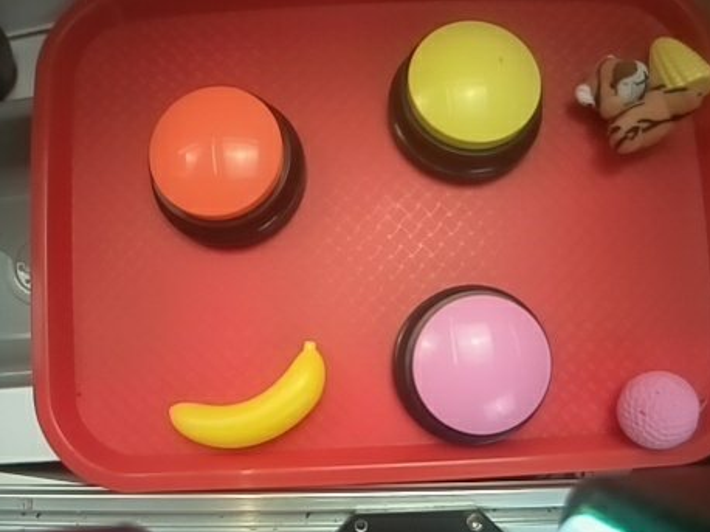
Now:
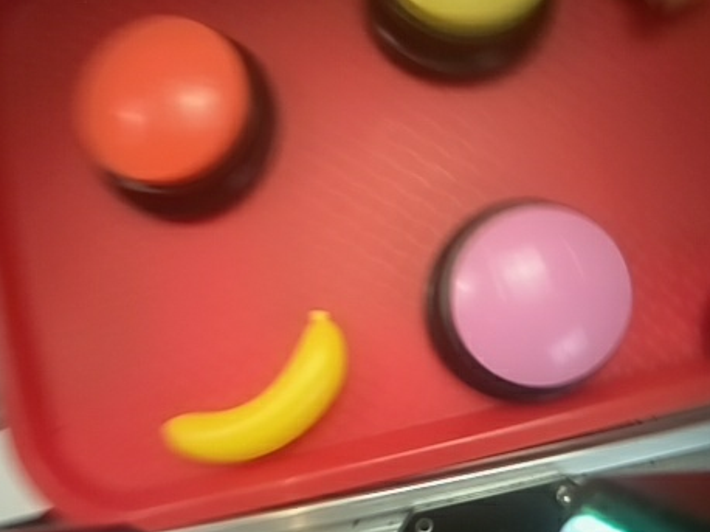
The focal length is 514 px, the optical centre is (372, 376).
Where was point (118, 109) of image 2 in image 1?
[179, 150]
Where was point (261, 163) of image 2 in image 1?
[285, 215]
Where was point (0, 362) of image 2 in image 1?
[37, 332]
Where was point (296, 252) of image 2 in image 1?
[300, 290]
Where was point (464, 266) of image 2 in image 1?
[429, 328]
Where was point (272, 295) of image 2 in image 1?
[273, 321]
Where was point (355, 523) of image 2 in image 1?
[308, 514]
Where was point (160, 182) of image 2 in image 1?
[203, 217]
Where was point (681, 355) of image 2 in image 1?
[586, 428]
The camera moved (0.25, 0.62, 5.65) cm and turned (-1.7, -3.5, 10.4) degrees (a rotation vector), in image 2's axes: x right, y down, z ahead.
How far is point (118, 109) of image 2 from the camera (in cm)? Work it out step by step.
Match in image 1: (179, 150)
Lens distortion: too large to triangulate
Depth by eye: about 20.0 cm
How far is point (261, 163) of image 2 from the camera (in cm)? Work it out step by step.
Match in image 1: (285, 215)
Lens distortion: small
Without the rotation = (285, 215) rotated by (1.7, 3.5, -10.4) degrees = (287, 215)
Parallax in y = 215 - 163 = 52 px
Pixels from centre = 215 - 376 = -161 px
Depth = (focal length * move down - pixels from centre * move ahead) / parallax = (514 * 0.62 - (-161) * 5.65) / 52 = (318.68 - (-909.65)) / 52 = 1228.33 / 52 = 23.6 cm
